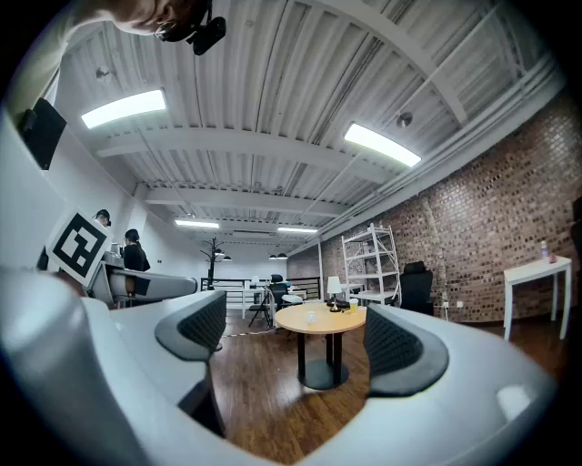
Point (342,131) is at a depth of 1.60 m.
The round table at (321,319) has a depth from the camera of 1.12 m.
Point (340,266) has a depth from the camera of 4.22 m.
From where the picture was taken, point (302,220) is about 4.81 m away.
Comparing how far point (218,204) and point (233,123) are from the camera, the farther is point (218,204).
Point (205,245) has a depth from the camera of 5.78 m.
